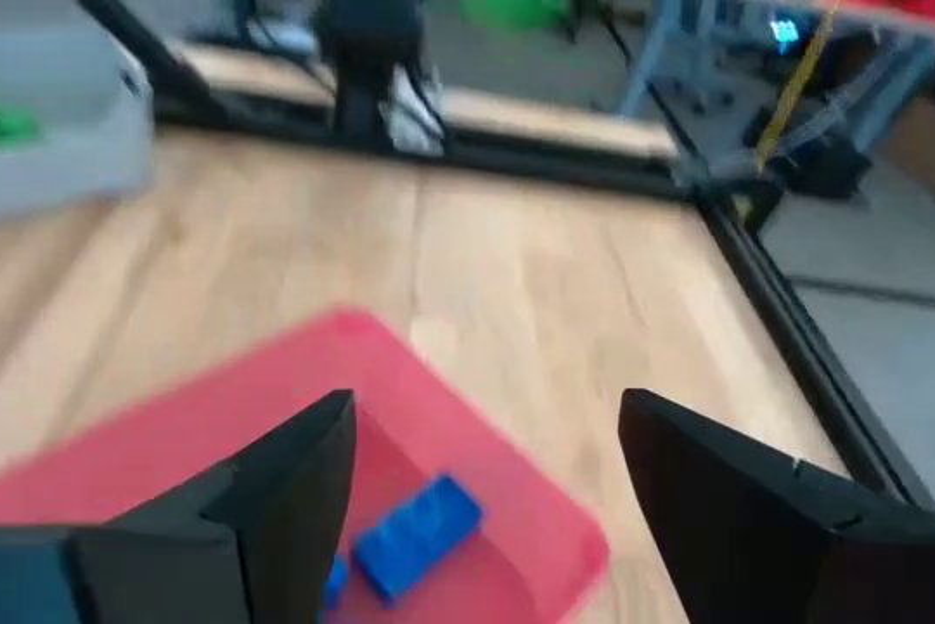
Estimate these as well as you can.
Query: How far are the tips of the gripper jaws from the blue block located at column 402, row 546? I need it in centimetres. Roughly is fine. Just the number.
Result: 18
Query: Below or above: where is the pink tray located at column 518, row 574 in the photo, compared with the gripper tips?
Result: below
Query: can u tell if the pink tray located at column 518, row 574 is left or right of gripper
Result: right
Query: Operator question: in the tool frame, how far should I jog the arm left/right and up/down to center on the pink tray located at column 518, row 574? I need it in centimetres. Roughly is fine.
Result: right by 3 / down by 17
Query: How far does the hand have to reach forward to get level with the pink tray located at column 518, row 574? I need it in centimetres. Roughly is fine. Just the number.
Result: 13
